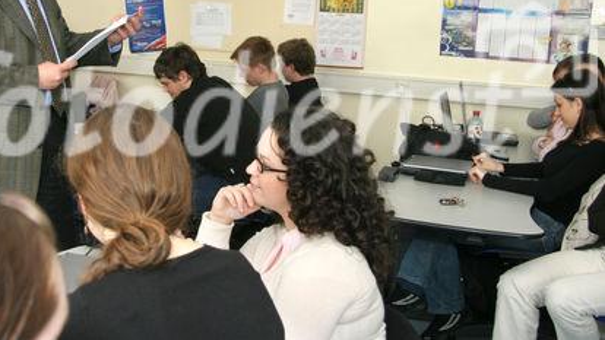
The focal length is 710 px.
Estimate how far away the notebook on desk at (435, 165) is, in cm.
320.5
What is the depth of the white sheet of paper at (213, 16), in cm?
470.7
